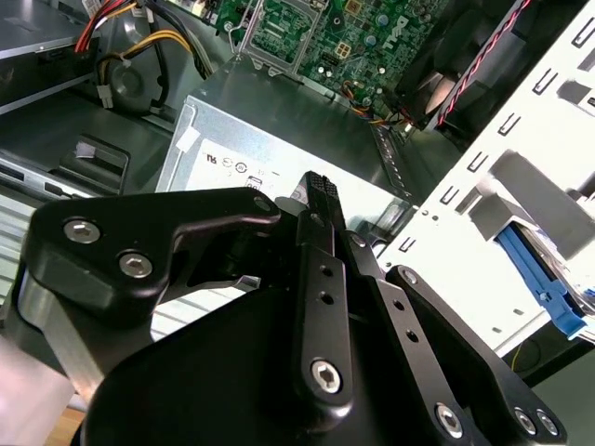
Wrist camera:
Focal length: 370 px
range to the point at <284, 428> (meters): 0.060
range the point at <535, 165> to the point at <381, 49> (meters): 0.197
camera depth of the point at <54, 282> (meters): 0.068
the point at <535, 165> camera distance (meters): 0.360
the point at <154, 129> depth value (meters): 0.348
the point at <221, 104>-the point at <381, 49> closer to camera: point at <221, 104>
